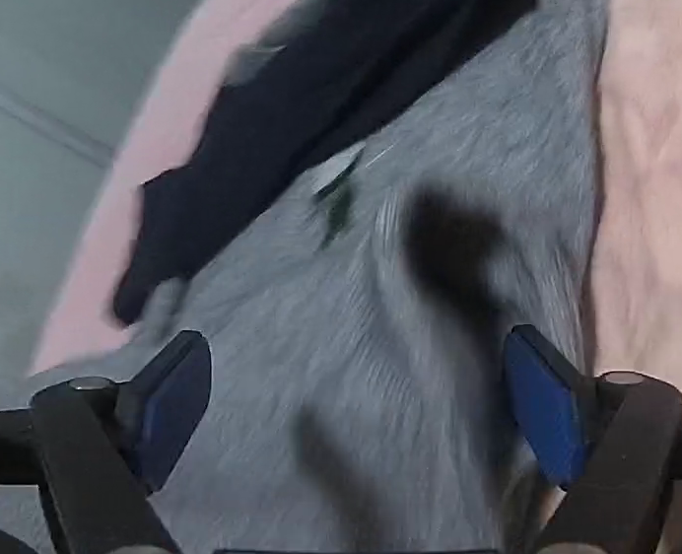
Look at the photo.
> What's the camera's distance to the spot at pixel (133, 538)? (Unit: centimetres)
6.4
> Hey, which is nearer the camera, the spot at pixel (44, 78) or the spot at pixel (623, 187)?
spot at pixel (623, 187)
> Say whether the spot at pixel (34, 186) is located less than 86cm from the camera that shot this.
no
